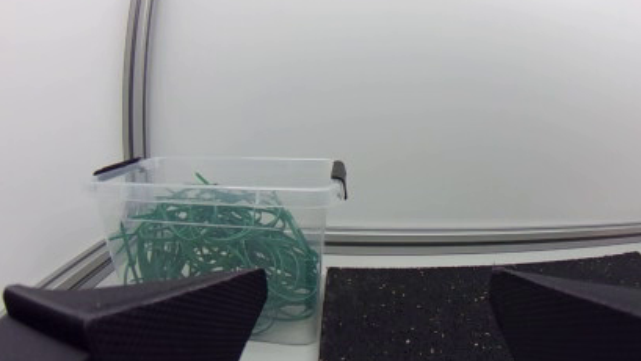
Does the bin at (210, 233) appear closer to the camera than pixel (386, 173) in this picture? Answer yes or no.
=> Yes
